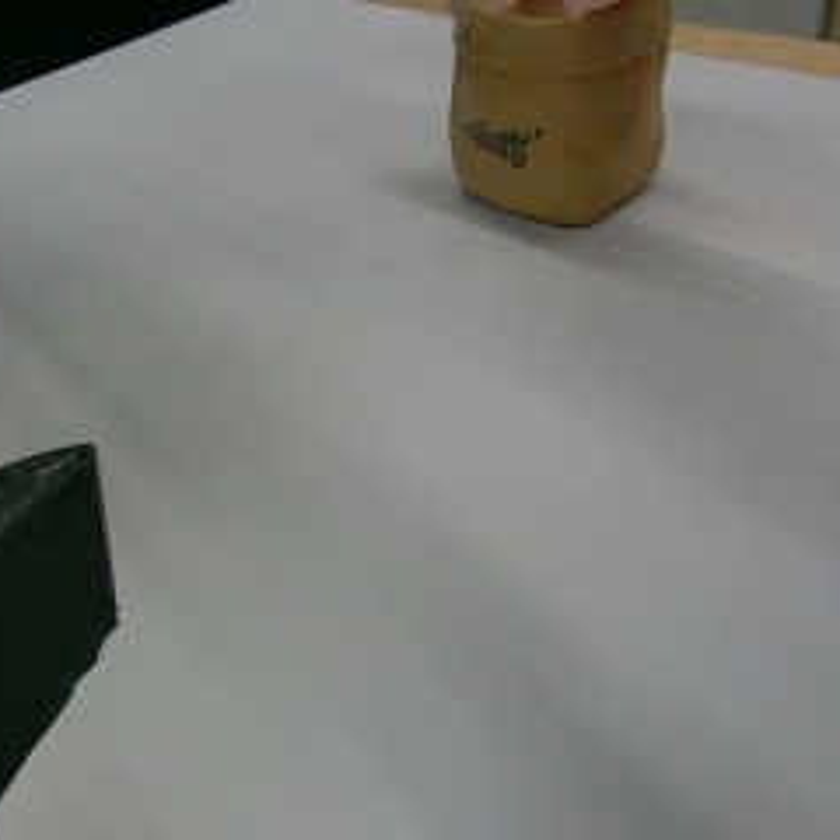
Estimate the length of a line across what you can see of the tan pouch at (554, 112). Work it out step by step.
Actual size ~ 7.7 cm
Edges: (453, 112), (659, 112)
Size in the image = 659 - 453 = 206 px
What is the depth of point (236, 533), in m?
0.208
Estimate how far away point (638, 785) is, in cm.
14.5
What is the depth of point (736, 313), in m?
0.242
